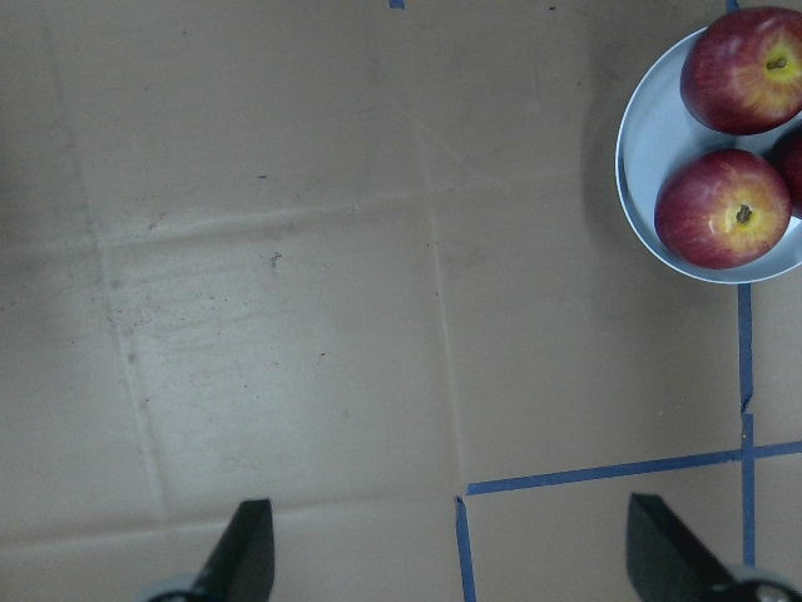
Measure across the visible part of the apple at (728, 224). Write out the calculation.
Physical size: about 7.6 cm
Opposite edges: (695, 158), (747, 262)
Apparent size = sqrt((747 - 695)^2 + (262 - 158)^2) = 116 px
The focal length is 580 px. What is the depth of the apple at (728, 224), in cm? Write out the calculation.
Distance = focal length * physical size / apparent size = 580 * 7.6 / 116 = 38.0 cm
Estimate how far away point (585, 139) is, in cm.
42.7
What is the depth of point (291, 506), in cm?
47.7
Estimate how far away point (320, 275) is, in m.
0.444
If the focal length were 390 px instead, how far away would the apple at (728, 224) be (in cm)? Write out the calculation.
Distance = focal length * physical size / apparent size = 390 * 7.6 / 116 = 25.6 cm
